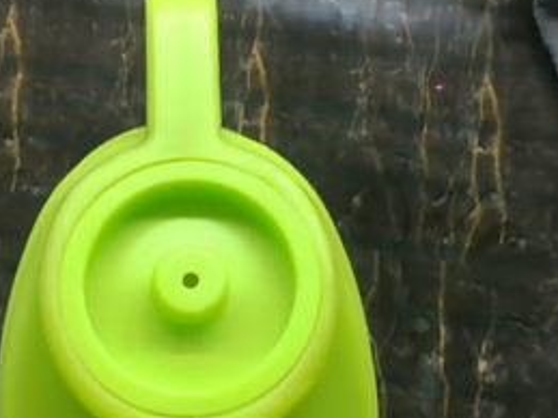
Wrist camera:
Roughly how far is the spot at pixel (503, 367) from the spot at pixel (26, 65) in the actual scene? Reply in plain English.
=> approx 335 mm
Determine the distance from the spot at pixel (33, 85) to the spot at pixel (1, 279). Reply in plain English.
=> Around 115 mm, point to point.
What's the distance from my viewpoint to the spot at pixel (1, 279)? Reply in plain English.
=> I'd say 541 mm.
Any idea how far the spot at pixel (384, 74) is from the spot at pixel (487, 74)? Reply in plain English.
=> I'd say 68 mm.
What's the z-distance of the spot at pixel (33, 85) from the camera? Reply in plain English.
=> The depth is 561 mm.
